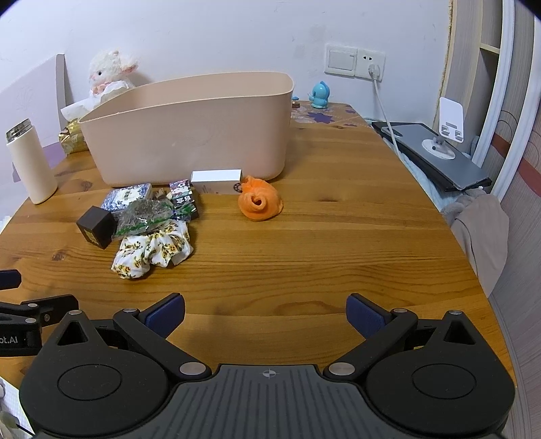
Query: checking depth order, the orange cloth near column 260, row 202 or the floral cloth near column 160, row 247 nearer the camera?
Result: floral cloth
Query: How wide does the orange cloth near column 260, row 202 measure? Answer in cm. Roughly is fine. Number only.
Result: 5
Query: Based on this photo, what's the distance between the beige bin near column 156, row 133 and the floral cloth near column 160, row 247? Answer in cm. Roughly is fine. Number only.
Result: 14
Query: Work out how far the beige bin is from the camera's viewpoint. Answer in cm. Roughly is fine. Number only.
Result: 25
